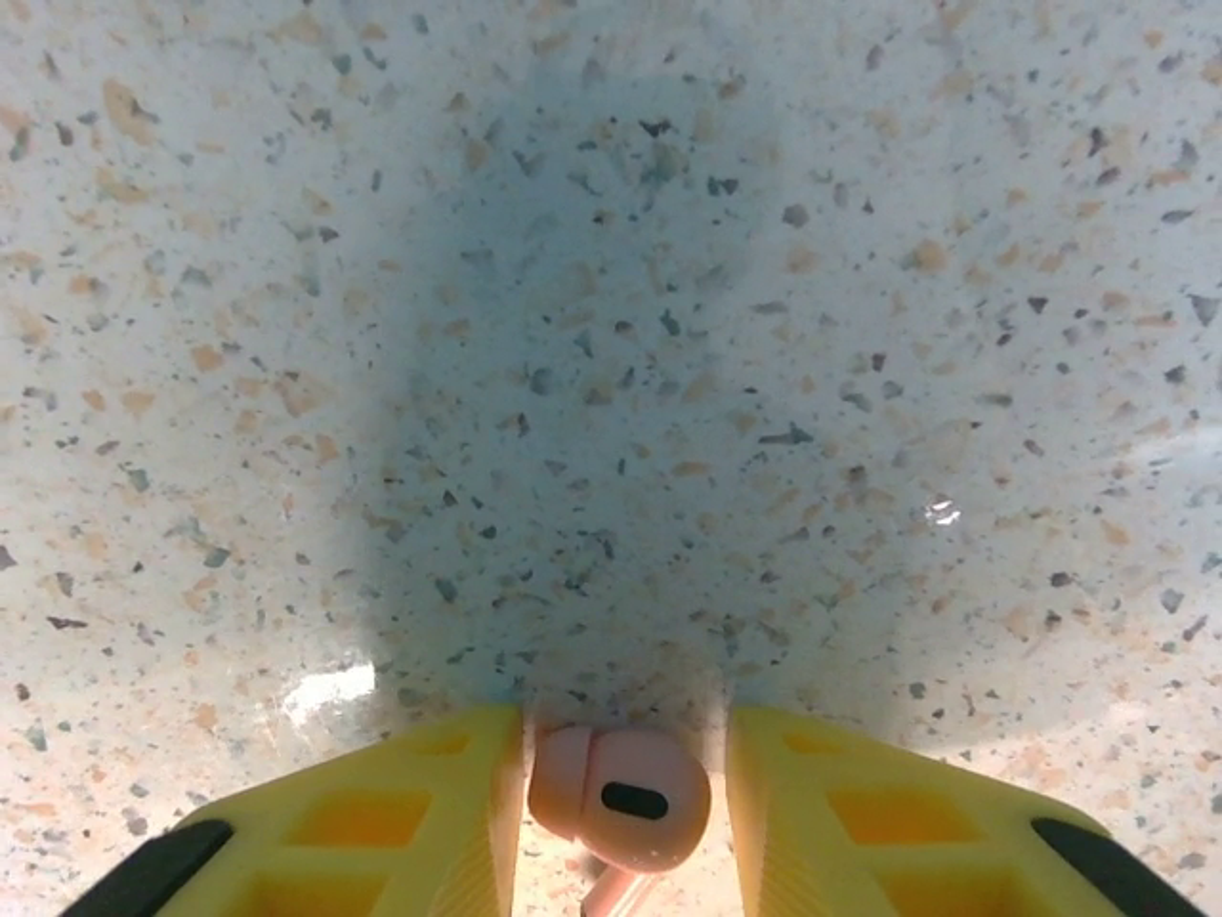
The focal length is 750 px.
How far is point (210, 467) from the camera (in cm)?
8.0
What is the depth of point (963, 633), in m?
0.088
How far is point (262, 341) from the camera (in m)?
0.076
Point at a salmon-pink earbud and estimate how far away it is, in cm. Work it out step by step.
Position in the image: (625, 791)
Edges: (531, 780), (707, 813)
Size in the image = sqrt((707 - 531)^2 + (813 - 780)^2) = 179 px
True size: about 2.1 cm
Distance = focal length * true size / size in the image = 750 * 2.1 / 179 = 8.8 cm
